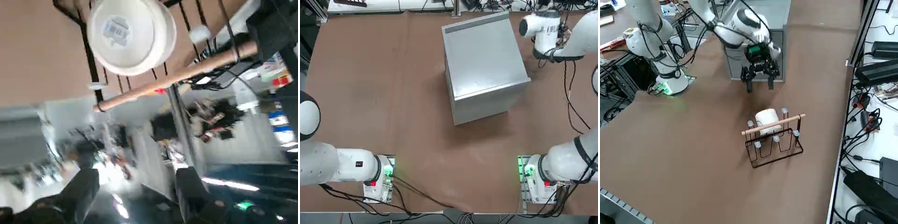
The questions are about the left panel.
| Euclidean distance the point at (54, 152) to the small printed label near (118, 30) (meters) | 6.10 |
| farther of the small printed label near (118, 30) and the point at (20, 143) | point at (20, 143) |
| the point at (14, 158) depth from viewpoint (meters) | 1.52 |
